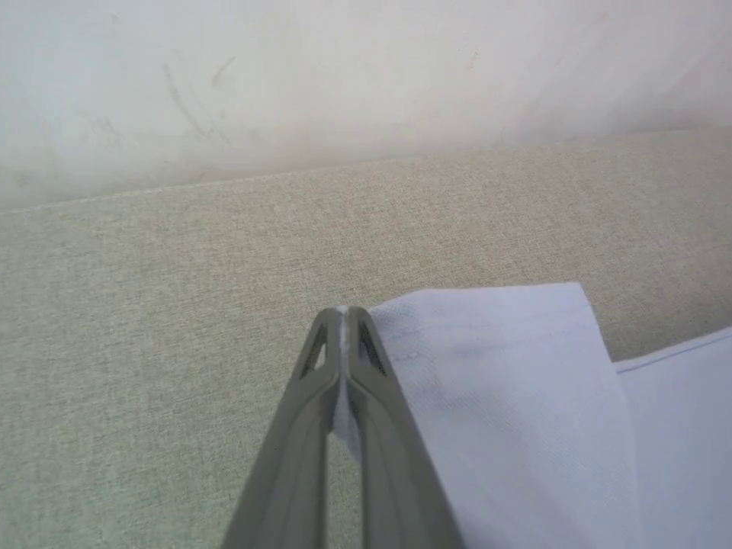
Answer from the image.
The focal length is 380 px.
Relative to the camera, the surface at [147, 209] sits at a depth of 22.8 centimetres.
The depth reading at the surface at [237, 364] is 18.8 centimetres.
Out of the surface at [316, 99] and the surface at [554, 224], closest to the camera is the surface at [554, 224].
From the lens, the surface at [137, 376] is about 17.8 centimetres away.
